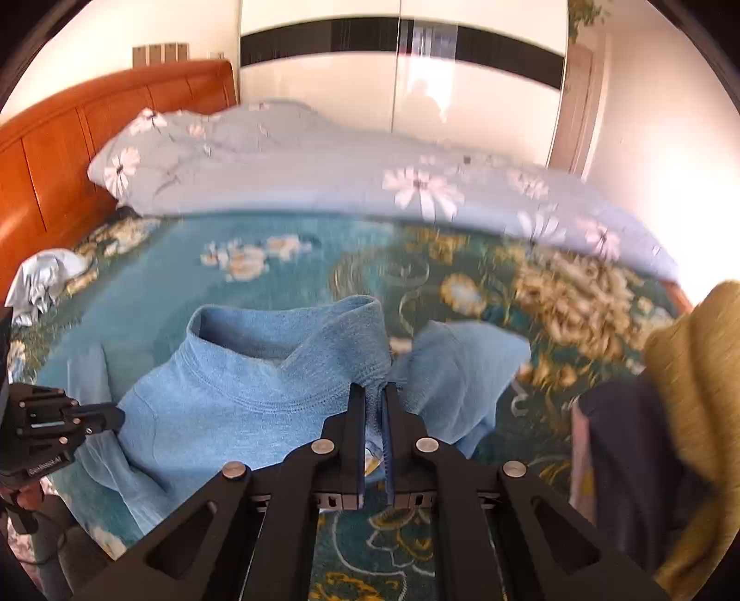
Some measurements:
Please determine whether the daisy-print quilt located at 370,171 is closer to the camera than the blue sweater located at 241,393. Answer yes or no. No
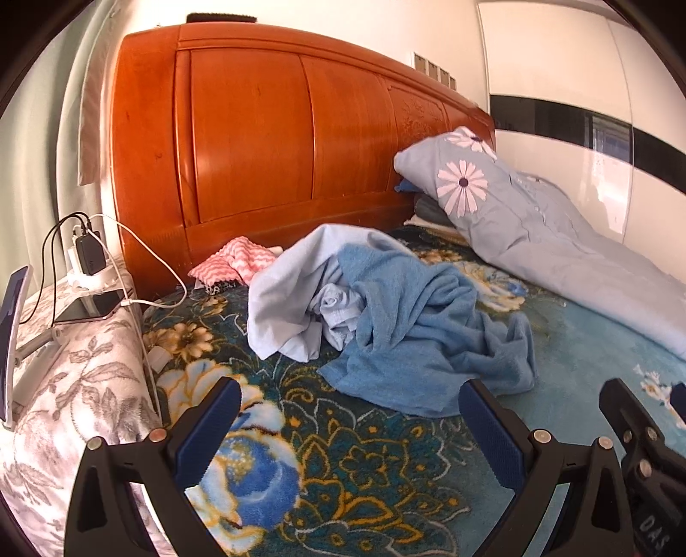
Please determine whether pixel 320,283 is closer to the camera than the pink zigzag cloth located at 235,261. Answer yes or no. Yes
